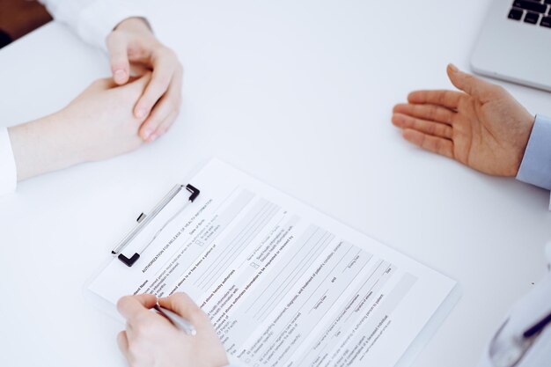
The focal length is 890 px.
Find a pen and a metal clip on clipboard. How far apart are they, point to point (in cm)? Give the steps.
Pen: pixel (176, 320), depth ≈ 95.0 cm
Metal clip on clipboard: pixel (149, 219), depth ≈ 105.2 cm
Gap across the image ≈ 11.2 cm
Depth gap = 105.2 − 95.0 = 10.2 cm
Distance = √(gap across the image² + depth gap²) = √(11.2² + 10.2²) = 15.1 cm
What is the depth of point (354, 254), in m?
1.02
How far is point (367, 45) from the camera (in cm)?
123.1
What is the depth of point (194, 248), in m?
1.03
